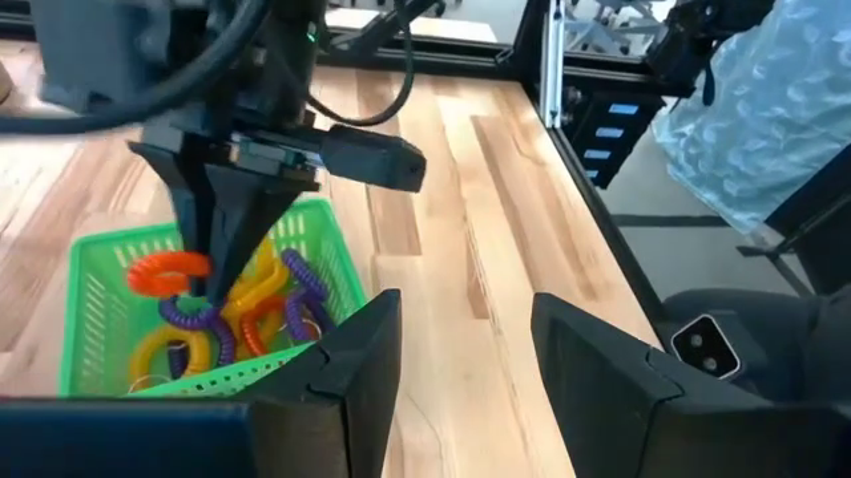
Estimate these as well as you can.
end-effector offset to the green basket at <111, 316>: left 20.4 cm, down 7.6 cm, forward 13.1 cm
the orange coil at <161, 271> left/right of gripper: left
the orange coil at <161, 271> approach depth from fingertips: 8.3 cm
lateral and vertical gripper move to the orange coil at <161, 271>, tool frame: left 13.3 cm, down 2.4 cm
